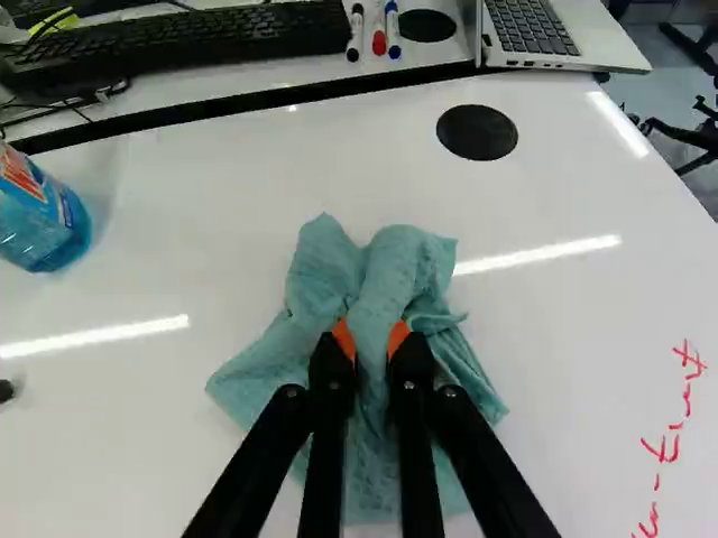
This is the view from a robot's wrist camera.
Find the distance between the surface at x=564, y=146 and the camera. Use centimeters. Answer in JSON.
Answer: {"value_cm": 29.2}
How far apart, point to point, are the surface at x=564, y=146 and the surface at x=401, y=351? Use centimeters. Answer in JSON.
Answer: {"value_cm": 31.2}
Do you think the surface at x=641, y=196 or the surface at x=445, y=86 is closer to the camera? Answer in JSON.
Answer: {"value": "surface at x=641, y=196"}
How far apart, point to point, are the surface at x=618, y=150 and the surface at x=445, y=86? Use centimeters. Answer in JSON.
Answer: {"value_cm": 20.9}
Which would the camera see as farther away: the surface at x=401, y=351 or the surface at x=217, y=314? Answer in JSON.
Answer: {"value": "surface at x=217, y=314"}
